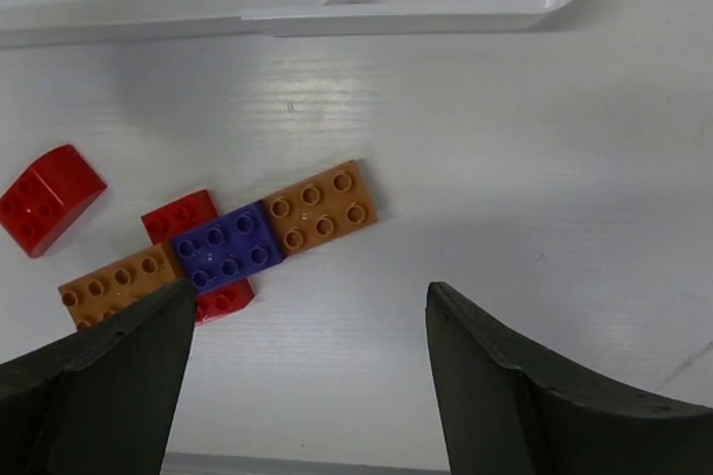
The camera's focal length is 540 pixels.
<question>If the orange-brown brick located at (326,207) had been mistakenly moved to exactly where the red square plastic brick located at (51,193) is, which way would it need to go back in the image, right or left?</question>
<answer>right</answer>
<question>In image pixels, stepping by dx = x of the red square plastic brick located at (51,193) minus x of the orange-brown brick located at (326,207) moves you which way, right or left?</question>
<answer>left</answer>
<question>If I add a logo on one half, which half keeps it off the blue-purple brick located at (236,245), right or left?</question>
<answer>right</answer>
